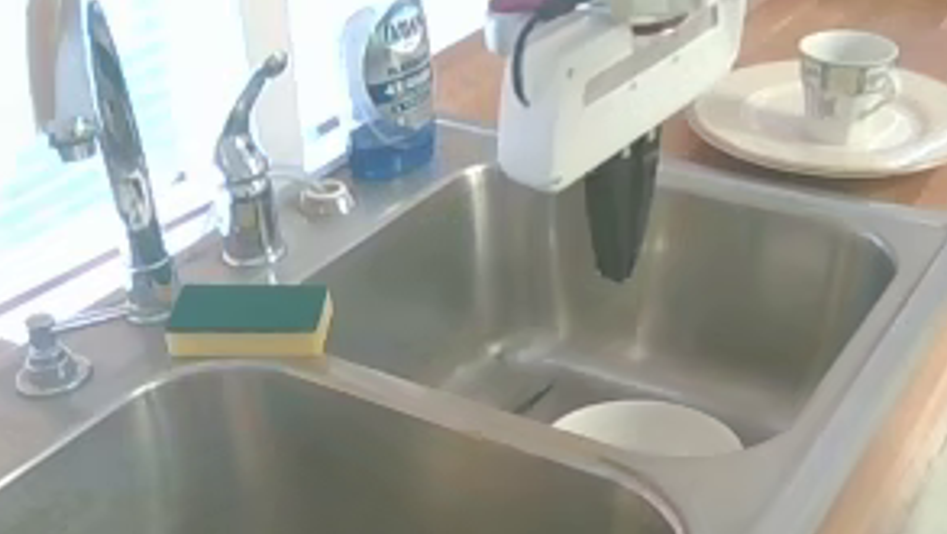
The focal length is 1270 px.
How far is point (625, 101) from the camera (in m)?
0.683
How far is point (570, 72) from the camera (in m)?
0.630
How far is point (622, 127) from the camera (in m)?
0.689
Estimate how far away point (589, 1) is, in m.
0.645
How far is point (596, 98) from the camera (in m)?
0.659
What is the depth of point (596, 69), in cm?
65.3
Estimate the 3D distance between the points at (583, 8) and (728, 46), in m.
0.146
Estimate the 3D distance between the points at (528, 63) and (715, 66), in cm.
17.5
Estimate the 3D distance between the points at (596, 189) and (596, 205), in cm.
1.2
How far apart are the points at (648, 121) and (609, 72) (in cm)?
5.5
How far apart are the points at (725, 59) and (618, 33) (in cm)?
13.0
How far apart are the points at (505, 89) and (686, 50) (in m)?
0.133
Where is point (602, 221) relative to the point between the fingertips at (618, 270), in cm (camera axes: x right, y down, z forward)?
-1.3, -2.6, -2.9
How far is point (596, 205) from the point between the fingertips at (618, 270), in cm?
5.2
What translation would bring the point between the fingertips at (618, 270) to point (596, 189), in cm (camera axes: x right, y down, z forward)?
-1.8, -4.3, -4.3
